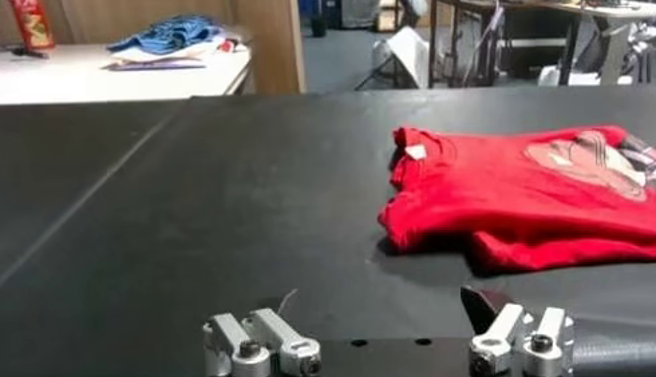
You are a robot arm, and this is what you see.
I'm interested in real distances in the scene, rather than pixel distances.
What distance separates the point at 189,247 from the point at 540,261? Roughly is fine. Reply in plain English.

Best guess: 28 cm.

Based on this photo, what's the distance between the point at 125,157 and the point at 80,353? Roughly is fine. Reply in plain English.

Roughly 32 cm in a straight line.

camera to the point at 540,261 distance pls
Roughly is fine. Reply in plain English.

32 cm from the camera.

